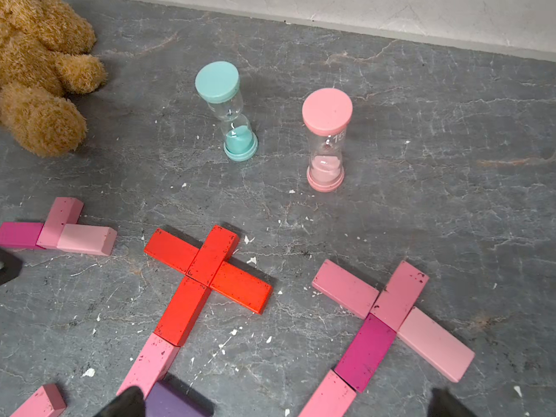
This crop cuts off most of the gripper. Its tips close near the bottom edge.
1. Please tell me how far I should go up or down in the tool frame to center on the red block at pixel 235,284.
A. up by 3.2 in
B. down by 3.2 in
B
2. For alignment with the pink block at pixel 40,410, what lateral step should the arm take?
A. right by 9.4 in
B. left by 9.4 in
B
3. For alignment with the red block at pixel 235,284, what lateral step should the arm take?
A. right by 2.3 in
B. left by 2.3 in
B
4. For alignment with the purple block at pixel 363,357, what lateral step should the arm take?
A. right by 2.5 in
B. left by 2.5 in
A
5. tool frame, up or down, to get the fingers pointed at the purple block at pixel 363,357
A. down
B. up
A
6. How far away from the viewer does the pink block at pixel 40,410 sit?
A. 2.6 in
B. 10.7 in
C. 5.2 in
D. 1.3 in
B
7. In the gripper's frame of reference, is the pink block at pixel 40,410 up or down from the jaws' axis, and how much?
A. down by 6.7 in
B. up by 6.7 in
A
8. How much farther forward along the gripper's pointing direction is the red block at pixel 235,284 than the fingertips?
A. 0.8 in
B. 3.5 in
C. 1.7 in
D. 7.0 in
D
